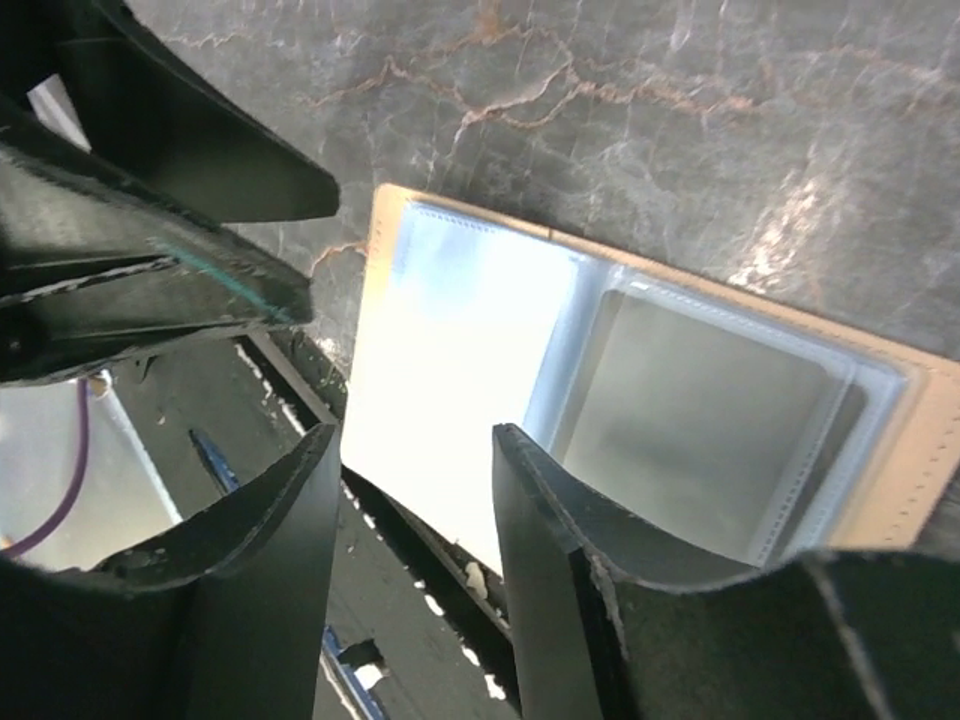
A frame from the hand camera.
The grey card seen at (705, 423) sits 7 centimetres from the gripper's fingertips.
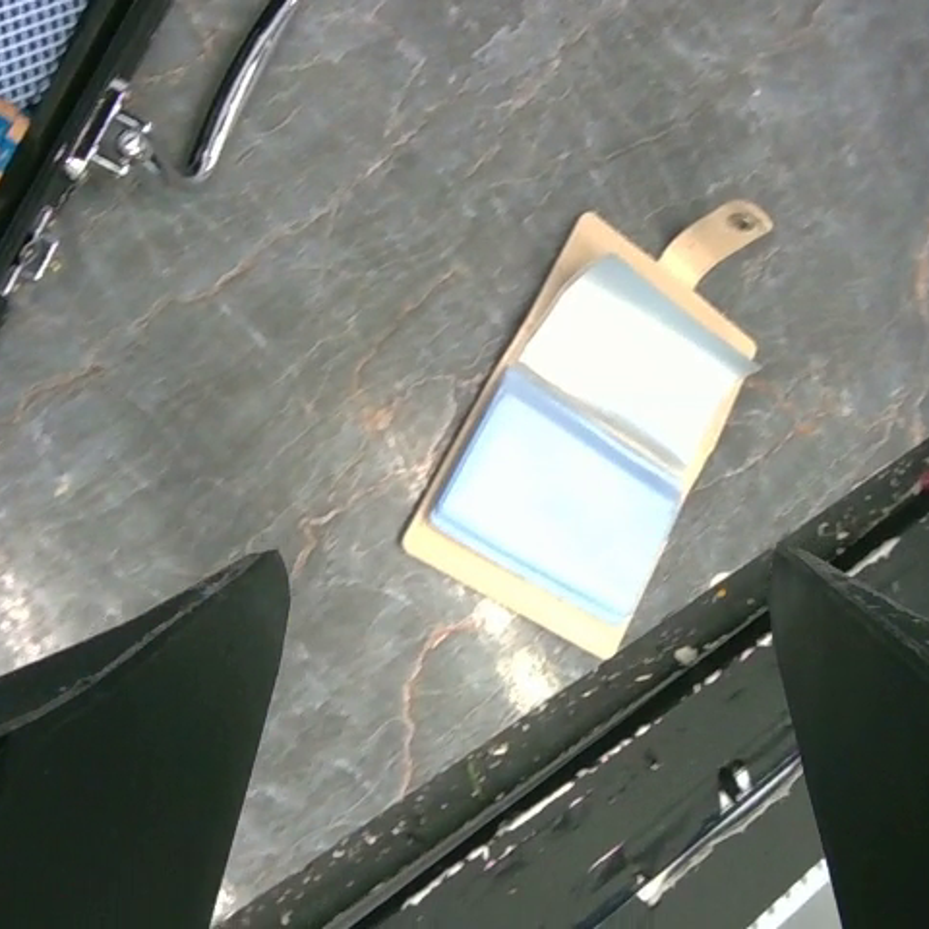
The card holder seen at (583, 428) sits 20 centimetres from the gripper's fingertips.
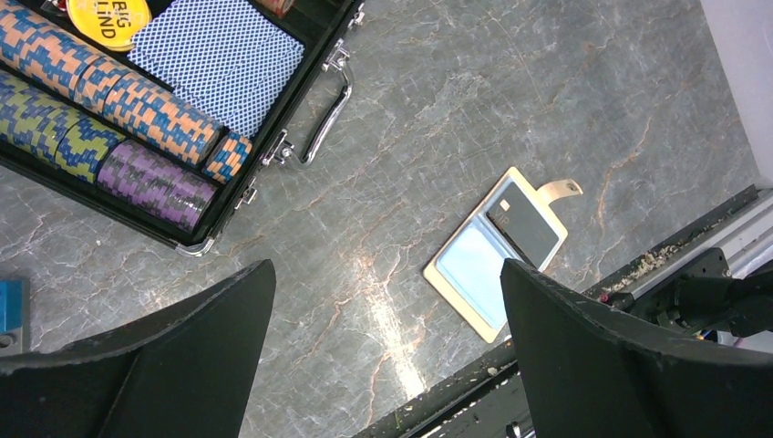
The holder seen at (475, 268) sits 26 centimetres from the gripper's fingertips.
